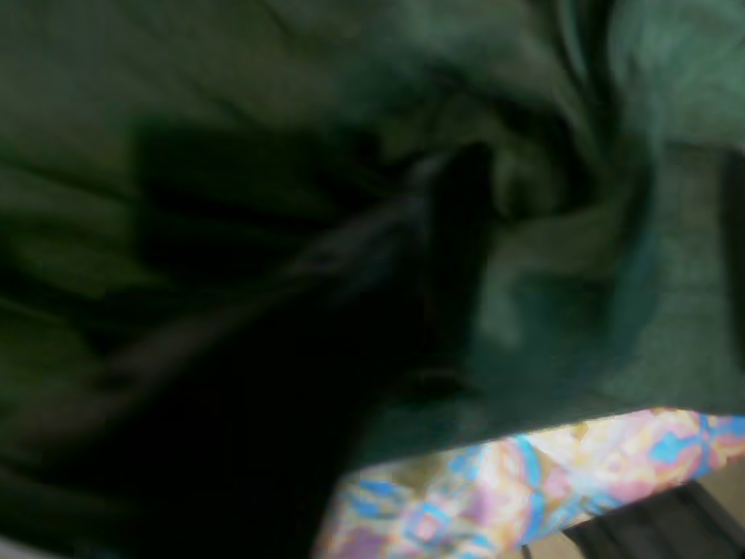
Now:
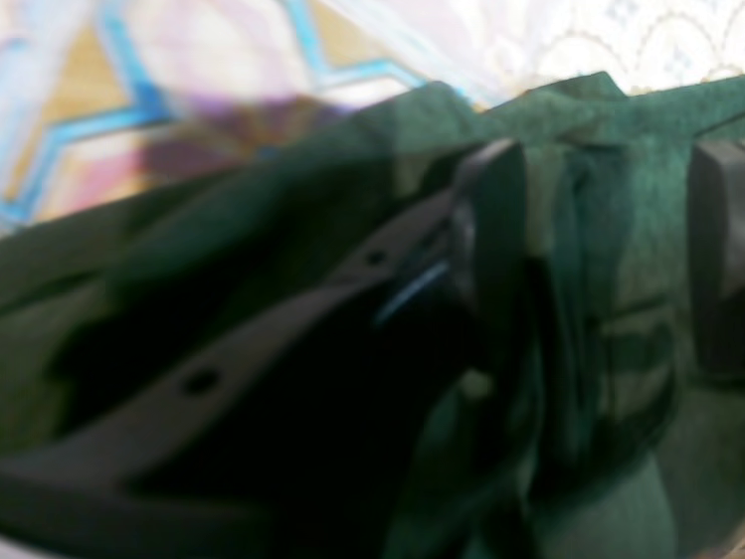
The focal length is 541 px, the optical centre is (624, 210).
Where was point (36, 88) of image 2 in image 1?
out of view
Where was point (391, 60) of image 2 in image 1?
out of view
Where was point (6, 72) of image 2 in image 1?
out of view
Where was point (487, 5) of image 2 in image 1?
out of view
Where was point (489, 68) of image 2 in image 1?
out of view
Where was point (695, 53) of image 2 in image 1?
out of view
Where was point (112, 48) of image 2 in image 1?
out of view
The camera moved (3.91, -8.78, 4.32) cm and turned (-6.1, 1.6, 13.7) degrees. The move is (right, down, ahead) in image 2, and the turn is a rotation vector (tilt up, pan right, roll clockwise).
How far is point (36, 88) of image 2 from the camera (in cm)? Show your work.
In image 1: out of view, so can't triangulate
Estimated depth ≈ 10.1 cm
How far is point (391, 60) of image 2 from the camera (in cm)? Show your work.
In image 1: out of view, so can't triangulate
Estimated depth ≈ 13.4 cm
